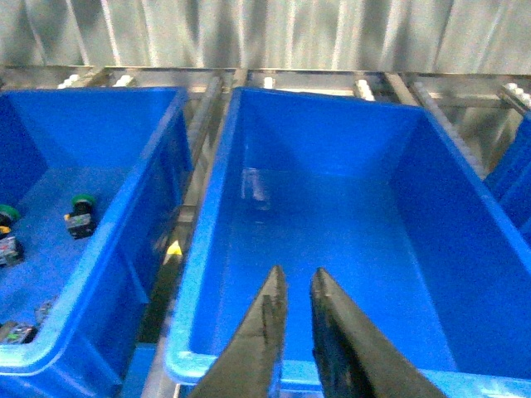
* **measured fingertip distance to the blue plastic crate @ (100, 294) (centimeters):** 28.0
